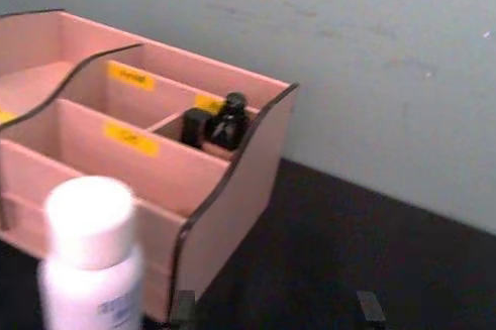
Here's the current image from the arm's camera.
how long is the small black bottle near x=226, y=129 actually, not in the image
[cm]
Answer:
It comes to about 4.1 centimetres.
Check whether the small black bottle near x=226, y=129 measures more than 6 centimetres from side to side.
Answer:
no
